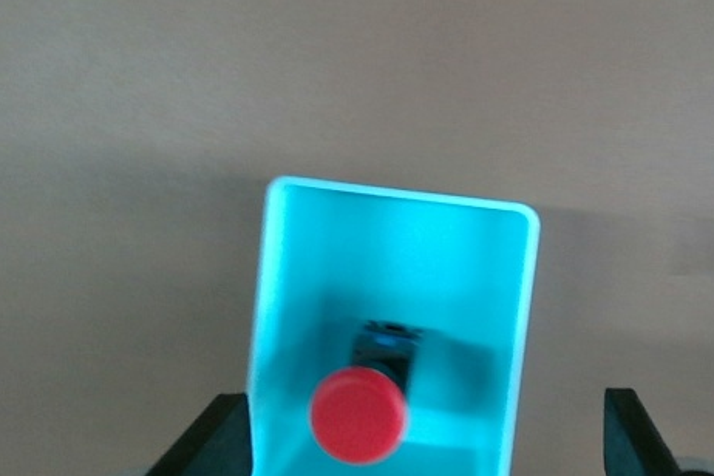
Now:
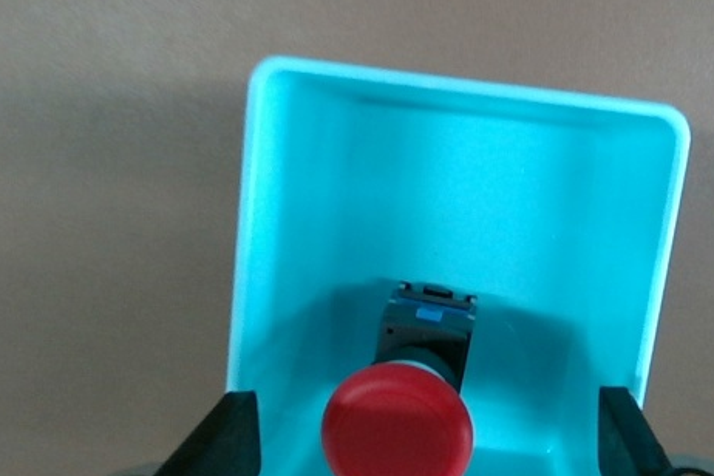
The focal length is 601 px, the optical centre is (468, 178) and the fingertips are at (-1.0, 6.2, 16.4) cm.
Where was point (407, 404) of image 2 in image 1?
[363, 393]
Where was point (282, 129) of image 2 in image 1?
[287, 219]
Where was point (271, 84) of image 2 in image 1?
[281, 192]
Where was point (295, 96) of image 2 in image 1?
[297, 198]
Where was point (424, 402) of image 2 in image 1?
[375, 392]
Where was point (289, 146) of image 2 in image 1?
[292, 230]
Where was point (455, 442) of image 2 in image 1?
[394, 418]
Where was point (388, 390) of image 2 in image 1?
[351, 384]
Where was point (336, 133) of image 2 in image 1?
[323, 218]
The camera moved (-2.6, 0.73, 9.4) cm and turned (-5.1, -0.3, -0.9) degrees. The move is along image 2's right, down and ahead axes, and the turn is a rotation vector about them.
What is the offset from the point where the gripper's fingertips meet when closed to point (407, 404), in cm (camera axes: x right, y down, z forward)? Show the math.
Same point in image 1: (363, 393)
Lens distortion: small
Corrected for the turn = (363, 393) rotated by (5.1, 0.3, 0.9) degrees = (366, 333)
Parallax in y = 333 − 404 = -71 px
Pixels from centre = 333 − 178 = 155 px
Depth = (focal length × move down − pixels from centre × move ahead) / parallax = (601 × 0.73 − 155 × 9.4) / (-71) = (438.73 − 1457) / (-71) = -1018.27 / (-71) = 14.3 cm
Right of the camera = (x − centre x) × depth / focal length = (407 − 468) × 14.3 / 601 = -1.5 cm
Down from the camera = (y − centre y) × depth / focal length = (404 − 178) × 14.3 / 601 = 5.4 cm
Offset = (right, down, depth) − fingertips = (-1.5, 5.4, 14.3) − (-1.0, 6.2, 16.4) = (-0.5, -0.8, -2.1) cm
Is that point where the fingertips would close? yes
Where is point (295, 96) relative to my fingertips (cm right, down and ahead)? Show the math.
Same point in image 1: (297, 198)
Lens distortion: small
Corrected for the turn = (297, 198) rotated by (5.1, 0.3, 0.9) degrees = (300, 142)
Parallax in y = 142 − 96 = 46 px
Pixels from centre = 142 − 178 = -36 px
Depth = (focal length × move down − pixels from centre × move ahead) / parallax = (601 × 0.73 − (-36) × 9.4) / 46 = (438.73 − (-338.4)) / 46 = 777.13 / 46 = 16.9 cm
Right of the camera = (x − centre x) × depth / focal length = (295 − 468) × 16.9 / 601 = -4.9 cm
Down from the camera = (y − centre y) × depth / focal length = (96 − 178) × 16.9 / 601 = -2.3 cm
Offset = (right, down, depth) − fingertips = (-4.9, -2.3, 16.9) − (-1.0, 6.2, 16.4) = (-3.9, -8.5, 0.5) cm
Is that point where the fingertips would close? no
